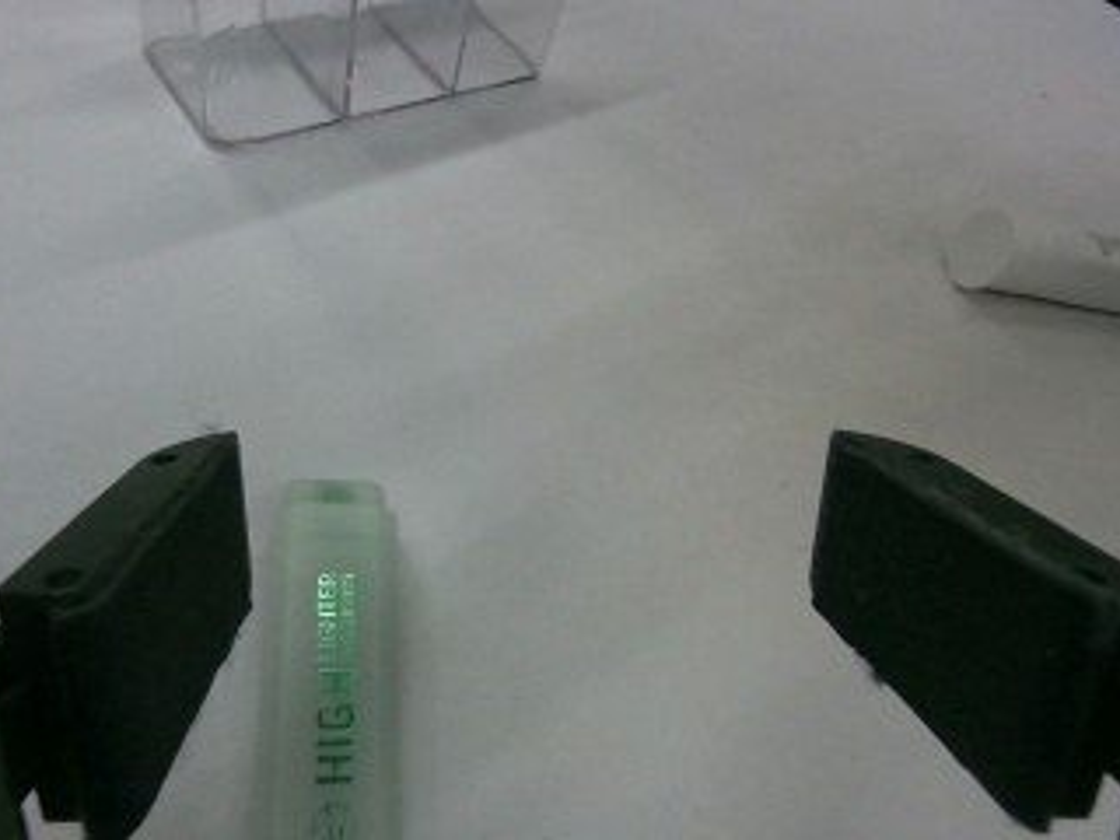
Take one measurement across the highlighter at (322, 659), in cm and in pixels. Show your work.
Physical size ≈ 2.3 cm
Endpoints: (271, 659), (397, 659)
Size in pixels = 397 − 271 = 126 px
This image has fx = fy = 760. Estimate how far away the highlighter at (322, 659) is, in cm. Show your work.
Depth = focal length × physical size / size in pixels = 760 × 2.3 / 126 = 13.9 cm
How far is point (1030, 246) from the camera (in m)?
0.240
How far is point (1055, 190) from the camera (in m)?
0.310
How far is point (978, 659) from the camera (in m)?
0.074
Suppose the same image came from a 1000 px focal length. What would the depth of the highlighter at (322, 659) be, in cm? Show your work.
Depth = focal length × physical size / size in pixels = 1000 × 2.3 / 126 = 18.3 cm
